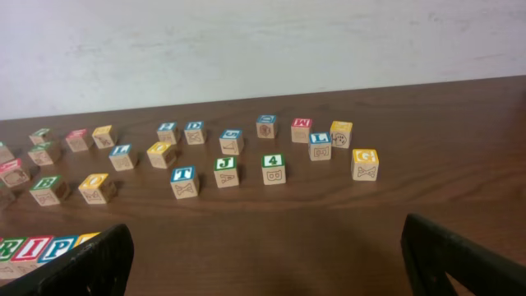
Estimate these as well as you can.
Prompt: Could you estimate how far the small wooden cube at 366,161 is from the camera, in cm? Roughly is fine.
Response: 34 cm.

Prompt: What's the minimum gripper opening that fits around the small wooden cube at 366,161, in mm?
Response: 33 mm.

